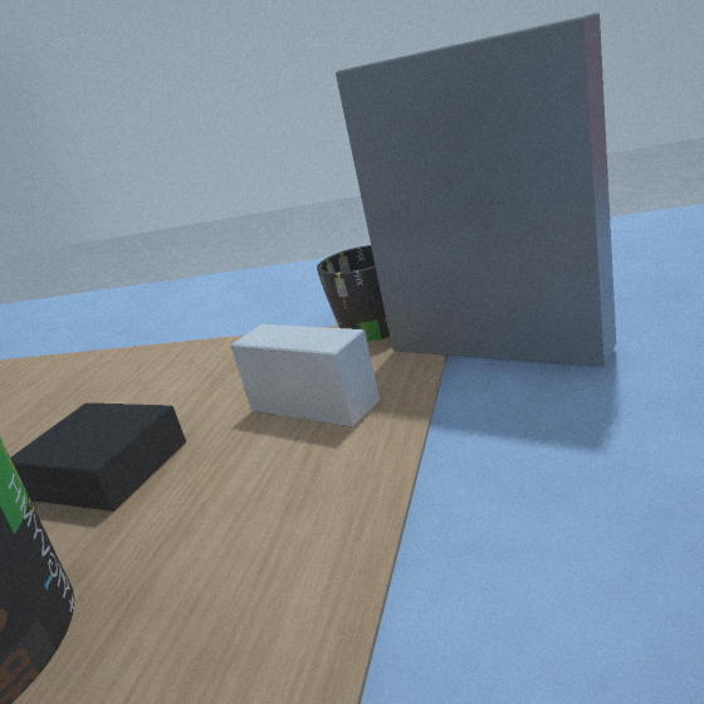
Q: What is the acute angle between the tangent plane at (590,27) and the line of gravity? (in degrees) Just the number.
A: 0
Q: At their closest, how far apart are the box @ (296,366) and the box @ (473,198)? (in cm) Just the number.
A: 5
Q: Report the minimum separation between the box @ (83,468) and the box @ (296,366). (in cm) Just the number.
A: 4
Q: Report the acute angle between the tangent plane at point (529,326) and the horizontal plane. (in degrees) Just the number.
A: 90
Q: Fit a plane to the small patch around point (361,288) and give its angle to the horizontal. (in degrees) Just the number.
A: 84
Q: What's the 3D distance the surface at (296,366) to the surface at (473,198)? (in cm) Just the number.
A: 12
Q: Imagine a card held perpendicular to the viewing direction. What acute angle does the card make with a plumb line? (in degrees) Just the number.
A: 24
